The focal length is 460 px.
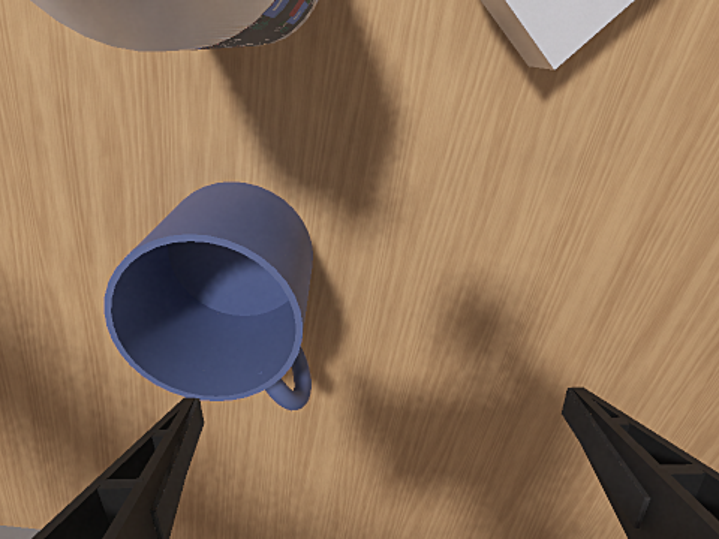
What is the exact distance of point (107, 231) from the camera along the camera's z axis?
0.839ft

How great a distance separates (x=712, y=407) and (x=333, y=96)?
12.88 inches

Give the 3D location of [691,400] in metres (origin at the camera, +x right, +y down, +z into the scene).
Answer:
(0.224, 0.089, 0.324)

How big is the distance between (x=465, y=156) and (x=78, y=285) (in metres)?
0.24

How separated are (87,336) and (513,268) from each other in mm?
269

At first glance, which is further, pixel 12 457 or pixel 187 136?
pixel 12 457

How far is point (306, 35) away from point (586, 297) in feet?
0.71

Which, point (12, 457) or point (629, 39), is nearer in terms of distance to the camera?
point (629, 39)

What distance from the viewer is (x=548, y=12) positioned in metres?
0.19

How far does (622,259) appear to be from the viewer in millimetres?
274

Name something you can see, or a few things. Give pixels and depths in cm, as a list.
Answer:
- mug (217,298): 27.3 cm

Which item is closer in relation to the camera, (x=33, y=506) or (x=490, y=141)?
(x=490, y=141)

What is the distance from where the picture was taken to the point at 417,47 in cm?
22.0

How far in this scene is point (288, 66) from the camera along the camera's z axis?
221mm

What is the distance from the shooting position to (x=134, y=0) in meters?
0.08

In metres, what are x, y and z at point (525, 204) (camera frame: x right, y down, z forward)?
(0.090, -0.036, 0.257)

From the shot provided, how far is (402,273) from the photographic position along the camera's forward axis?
0.898 ft

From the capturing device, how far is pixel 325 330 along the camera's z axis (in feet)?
0.95
